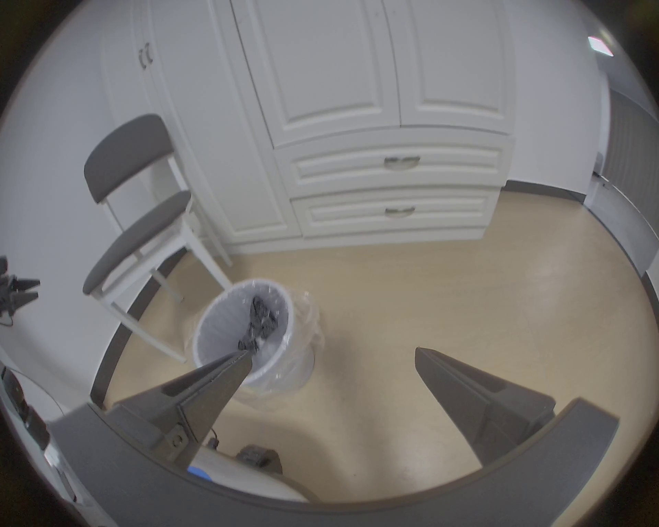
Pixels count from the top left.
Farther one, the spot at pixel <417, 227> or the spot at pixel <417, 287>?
The spot at pixel <417, 227>
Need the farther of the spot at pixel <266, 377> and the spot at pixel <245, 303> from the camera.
The spot at pixel <245, 303>
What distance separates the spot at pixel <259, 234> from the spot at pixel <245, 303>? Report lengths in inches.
Approximately 18.2 inches
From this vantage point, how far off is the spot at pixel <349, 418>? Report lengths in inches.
Approximately 13.4 inches
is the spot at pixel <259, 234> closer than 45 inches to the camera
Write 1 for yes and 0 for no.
1
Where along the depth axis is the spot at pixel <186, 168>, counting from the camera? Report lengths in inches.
Approximately 21.9 inches
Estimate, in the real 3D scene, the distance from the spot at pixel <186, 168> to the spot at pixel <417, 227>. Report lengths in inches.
Approximately 38.8 inches
